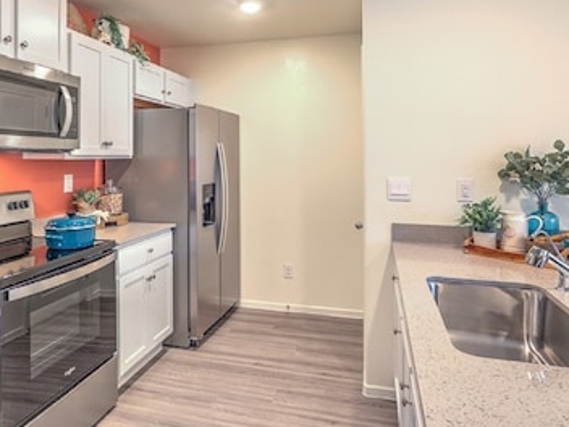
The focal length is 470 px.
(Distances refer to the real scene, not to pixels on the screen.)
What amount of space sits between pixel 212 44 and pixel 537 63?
8.78ft

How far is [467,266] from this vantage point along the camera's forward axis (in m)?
2.11

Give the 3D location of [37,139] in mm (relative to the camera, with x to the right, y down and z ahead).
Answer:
(-1186, -352, 2211)

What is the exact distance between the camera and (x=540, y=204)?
95.6 inches

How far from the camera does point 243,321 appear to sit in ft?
13.1

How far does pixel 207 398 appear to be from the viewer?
2.65 metres

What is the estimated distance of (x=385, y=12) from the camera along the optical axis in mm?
2639

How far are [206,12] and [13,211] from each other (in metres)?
1.85

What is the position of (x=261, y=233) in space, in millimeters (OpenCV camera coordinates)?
(-221, 185, 4285)

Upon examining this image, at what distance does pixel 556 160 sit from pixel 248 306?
2805 millimetres

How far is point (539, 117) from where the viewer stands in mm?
2503

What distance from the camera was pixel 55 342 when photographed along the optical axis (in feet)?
6.62

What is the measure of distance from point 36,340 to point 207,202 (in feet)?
5.97

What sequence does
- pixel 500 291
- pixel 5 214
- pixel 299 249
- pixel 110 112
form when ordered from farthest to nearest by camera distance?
pixel 299 249 > pixel 110 112 > pixel 5 214 > pixel 500 291

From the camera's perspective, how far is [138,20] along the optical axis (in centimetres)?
346

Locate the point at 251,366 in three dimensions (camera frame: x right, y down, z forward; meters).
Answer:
(-0.22, 1.01, 3.10)

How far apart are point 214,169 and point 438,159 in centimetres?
170

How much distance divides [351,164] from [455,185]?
1.52 metres

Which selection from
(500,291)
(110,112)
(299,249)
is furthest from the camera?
(299,249)

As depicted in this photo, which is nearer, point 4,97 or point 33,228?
point 4,97

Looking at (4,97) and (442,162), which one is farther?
(442,162)

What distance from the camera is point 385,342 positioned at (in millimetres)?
2738

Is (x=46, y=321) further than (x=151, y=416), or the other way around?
(x=151, y=416)
